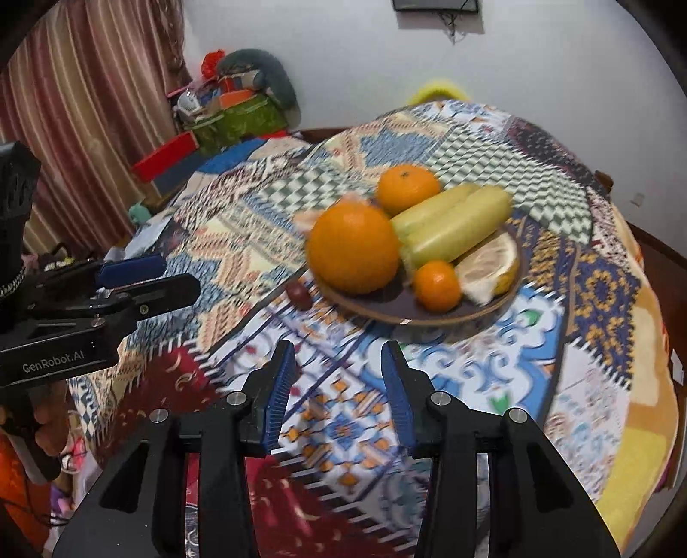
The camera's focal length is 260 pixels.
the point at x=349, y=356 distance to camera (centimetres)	17.5
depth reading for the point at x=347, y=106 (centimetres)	129.0
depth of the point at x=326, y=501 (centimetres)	10.7
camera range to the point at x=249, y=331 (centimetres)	20.0
